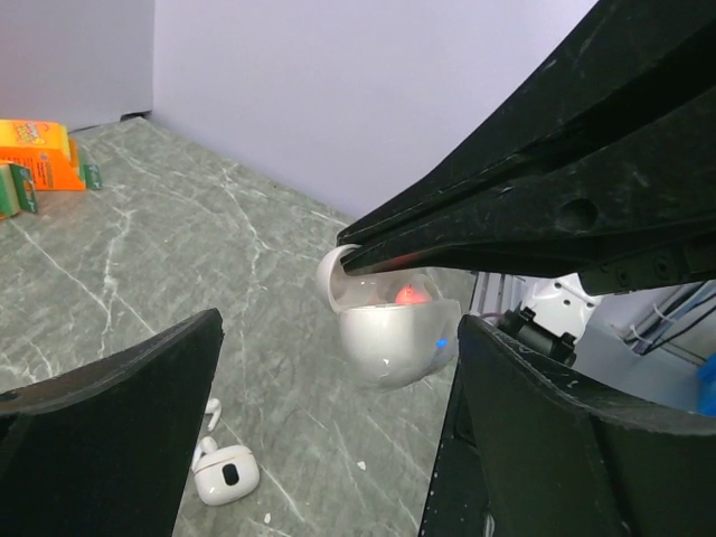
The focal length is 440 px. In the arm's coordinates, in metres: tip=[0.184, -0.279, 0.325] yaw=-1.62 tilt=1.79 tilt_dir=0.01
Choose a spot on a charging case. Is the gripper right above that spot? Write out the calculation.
Charging case: at (396, 321)
Going straight down, the gripper lands at: (339, 323)
Gap right in the image ≈ 0.012 m
Gap up in the image ≈ -0.017 m
Image right, in the arm's axes = (cos(yaw), sin(yaw)) = (cos(-1.62), sin(-1.62)) = (-0.049, -0.999)
Image up, in the arm's axes = (-sin(yaw), cos(yaw)) = (0.999, -0.049)
Move = gap right * image right + gap up * image up = 0.012 * (-0.049, -0.999) + (-0.017) * (0.999, -0.049) = (-0.018, -0.011) m
Goal = tip + move = (0.184, -0.279) + (-0.018, -0.011) = (0.166, -0.290) m
Length of the move = sqrt((-0.018)^2 + (-0.011)^2) = 0.021 m
Lined up (within 0.02 m)? 0.021 >= 0.02, so no
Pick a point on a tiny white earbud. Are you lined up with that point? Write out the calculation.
Tiny white earbud: at (217, 403)
Going straight down, the gripper lands at: (339, 323)
Gap right in the image ≈ -0.054 m
Gap up in the image ≈ 0.160 m (as if seen from straight overhead; perspective puts the point's pixel below the landing spot)
Image right, in the arm's axes = (cos(yaw), sin(yaw)) = (cos(-1.62), sin(-1.62)) = (-0.049, -0.999)
Image up, in the arm's axes = (-sin(yaw), cos(yaw)) = (0.999, -0.049)
Move = gap right * image right + gap up * image up = -0.054 * (-0.049, -0.999) + 0.160 * (0.999, -0.049) = (0.162, 0.046) m
Goal = tip + move = (0.184, -0.279) + (0.162, 0.046) = (0.346, -0.233) m
Length of the move = sqrt(0.162^2 + 0.046^2) = 0.168 m
Lined up (within 0.02 m)? 0.168 >= 0.02, so no
